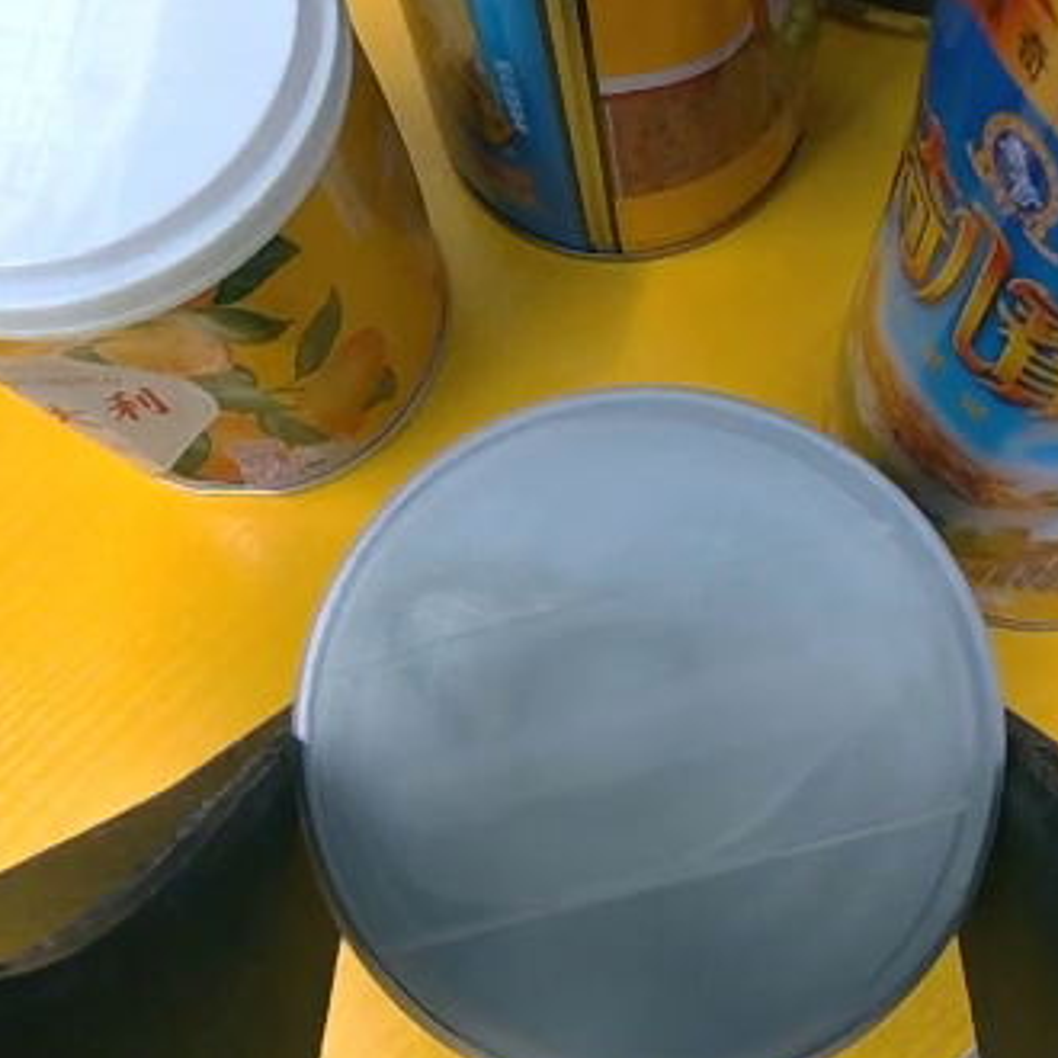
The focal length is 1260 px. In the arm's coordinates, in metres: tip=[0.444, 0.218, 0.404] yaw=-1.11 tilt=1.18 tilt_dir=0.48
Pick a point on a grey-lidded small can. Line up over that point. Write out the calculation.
Grey-lidded small can: pixel (652, 716)
Going straight down, the gripper lands at: (647, 731)
Gap right in the picture ≈ 0.002 m
Gap up in the picture ≈ -0.004 m
Picture right, in the arm's axes = (cos(yaw), sin(yaw)) = (cos(-1.11), sin(-1.11)) = (0.445, -0.896)
Picture up, in the arm's axes = (-sin(yaw), cos(yaw)) = (0.896, 0.445)
Move = gap right × picture right + gap up × picture up = 0.002 × (0.445, -0.896) + (-0.004) × (0.896, 0.445) = (-0.003, -0.004) m
Goal = tip + move = (0.444, 0.218) + (-0.003, -0.004) = (0.441, 0.214) m
Length of the move = √((-0.003)² + (-0.004)²) = 0.005 m
Lined up before the move (within 0.02 m)? 0.005 < 0.02, so yes
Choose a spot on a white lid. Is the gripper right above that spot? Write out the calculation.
White lid: pixel (62, 49)
Going straight down, the gripper lands at: (647, 731)
Gap right in the picture ≈ -0.063 m
Gap up in the picture ≈ 0.069 m
Picture right, in the arm's axes = (cos(yaw), sin(yaw)) = (cos(-1.11), sin(-1.11)) = (0.445, -0.896)
Picture up, in the arm's axes = (-sin(yaw), cos(yaw)) = (0.896, 0.445)
Move = gap right × picture right + gap up × picture up = -0.063 × (0.445, -0.896) + 0.069 × (0.896, 0.445) = (0.034, 0.087) m
Goal = tip + move = (0.444, 0.218) + (0.034, 0.087) = (0.478, 0.305) m
Length of the move = √(0.034² + 0.087²) = 0.093 m
Lined up (within 0.02 m)? 0.093 ≥ 0.02, so no
